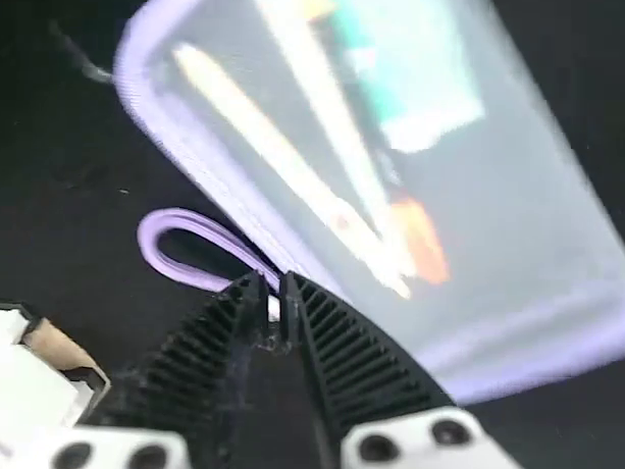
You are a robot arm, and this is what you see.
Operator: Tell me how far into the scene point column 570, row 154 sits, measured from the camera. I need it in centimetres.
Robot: Around 19.6 cm.
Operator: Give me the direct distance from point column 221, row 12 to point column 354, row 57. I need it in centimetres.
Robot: I get 5.3 cm.
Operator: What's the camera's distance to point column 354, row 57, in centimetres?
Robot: It's about 18.0 cm away.
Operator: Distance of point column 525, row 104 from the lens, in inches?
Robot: 7.4 in or so.
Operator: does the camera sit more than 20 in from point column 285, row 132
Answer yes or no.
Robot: No.
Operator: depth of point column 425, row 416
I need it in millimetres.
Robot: Somewhere near 82 mm.
